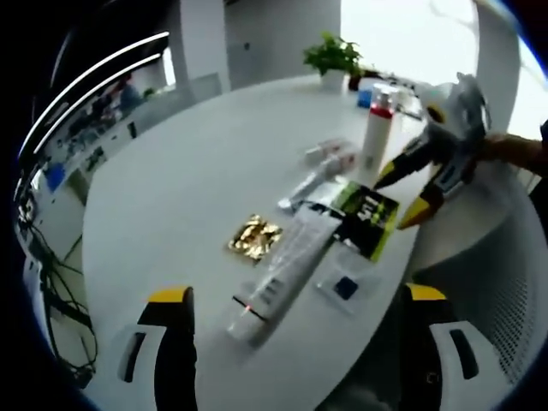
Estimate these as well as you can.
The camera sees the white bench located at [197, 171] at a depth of 34.8 cm.
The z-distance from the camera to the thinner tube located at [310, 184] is 29.9 cm.
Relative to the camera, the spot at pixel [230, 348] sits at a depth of 14.2 cm.
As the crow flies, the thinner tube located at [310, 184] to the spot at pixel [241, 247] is 15.0 cm.
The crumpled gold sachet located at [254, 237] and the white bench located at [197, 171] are 22.5 cm apart.
